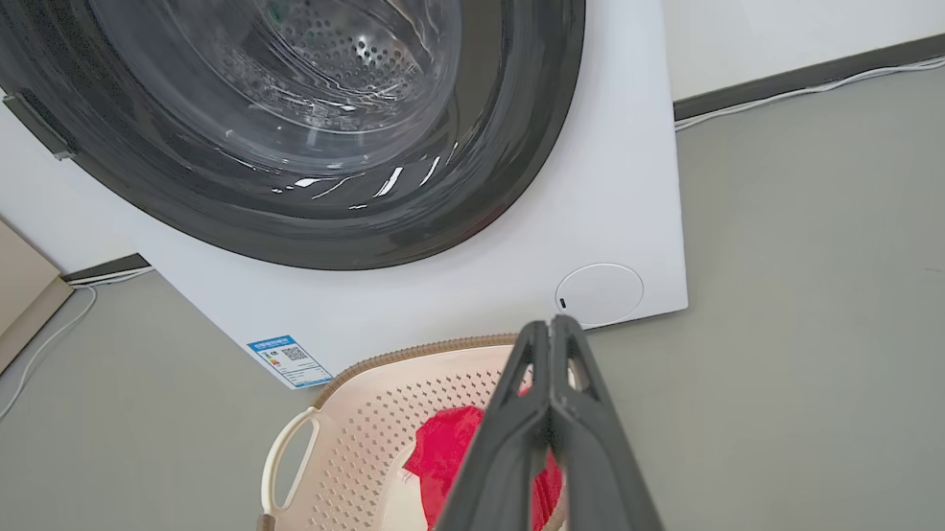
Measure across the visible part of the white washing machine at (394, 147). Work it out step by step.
Real size ≈ 58.0 cm
Edge pixels: (46, 147), (674, 147)
Size in pixels = 674 − 46 = 628 px
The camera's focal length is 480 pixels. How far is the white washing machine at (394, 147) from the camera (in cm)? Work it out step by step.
Depth = focal length × real size ÷ size in pixels = 480 × 58.0 ÷ 628 = 44.3 cm
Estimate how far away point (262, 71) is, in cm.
45.5
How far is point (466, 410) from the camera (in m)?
0.58
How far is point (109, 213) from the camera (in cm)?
49.4
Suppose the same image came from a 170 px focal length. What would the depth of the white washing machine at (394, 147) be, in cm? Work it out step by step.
Depth = focal length × real size ÷ size in pixels = 170 × 58.0 ÷ 628 = 15.7 cm
